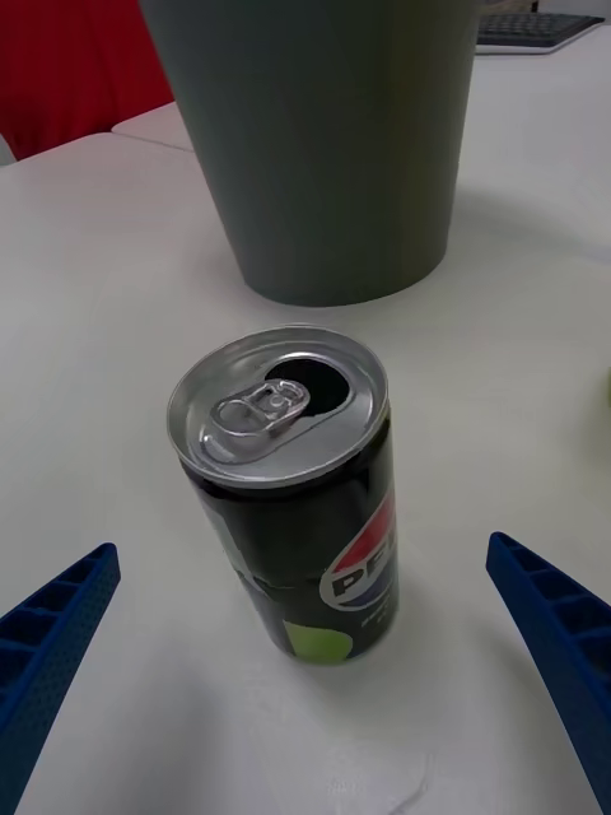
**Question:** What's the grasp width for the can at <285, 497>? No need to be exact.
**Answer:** 5 centimeters

